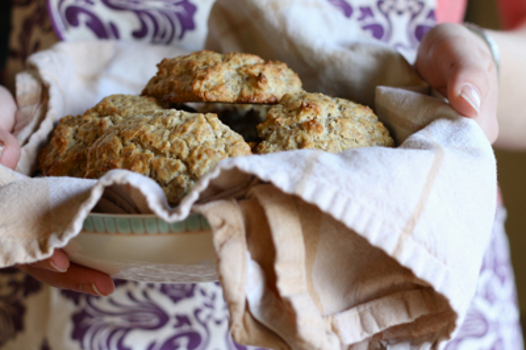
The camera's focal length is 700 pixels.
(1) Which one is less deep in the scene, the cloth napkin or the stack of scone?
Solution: The cloth napkin.
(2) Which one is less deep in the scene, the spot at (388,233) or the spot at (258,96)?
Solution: The spot at (388,233).
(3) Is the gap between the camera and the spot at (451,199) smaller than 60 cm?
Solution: Yes.
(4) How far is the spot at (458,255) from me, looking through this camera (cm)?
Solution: 34.8 cm.
